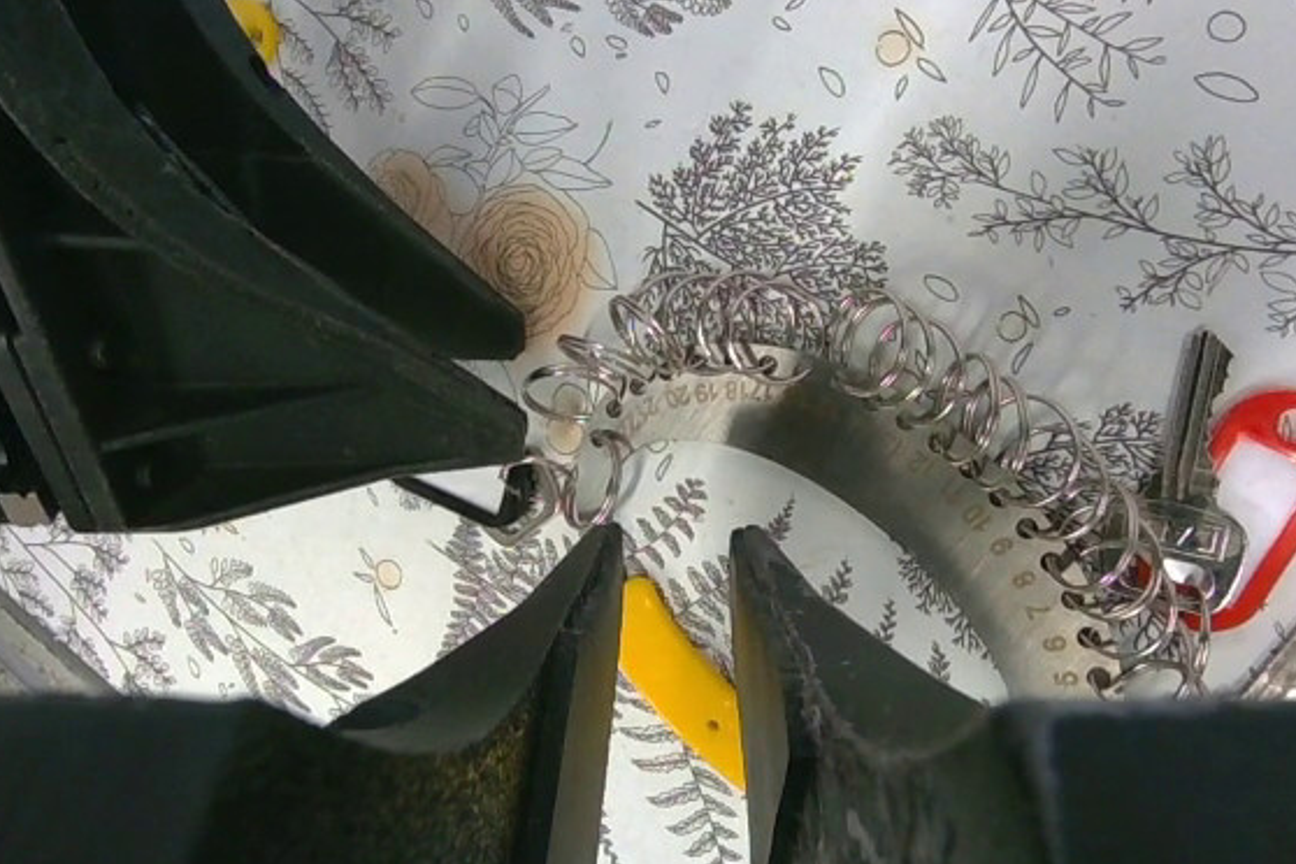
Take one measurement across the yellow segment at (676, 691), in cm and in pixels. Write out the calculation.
Real size ≈ 1.7 cm
Edges: (656, 707), (711, 665)
Size in the image = √((711 - 656)² + (707 - 665)²) = 69 px
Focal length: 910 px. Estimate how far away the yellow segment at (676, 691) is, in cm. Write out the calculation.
Distance = focal length · real size / size in the image = 910 · 1.7 / 69 = 22.4 cm
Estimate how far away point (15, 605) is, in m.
0.302
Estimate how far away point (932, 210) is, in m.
0.190
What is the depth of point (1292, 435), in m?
0.166
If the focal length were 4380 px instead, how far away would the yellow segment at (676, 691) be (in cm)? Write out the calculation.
Distance = focal length · real size / size in the image = 4380 · 1.7 / 69 = 107.9 cm
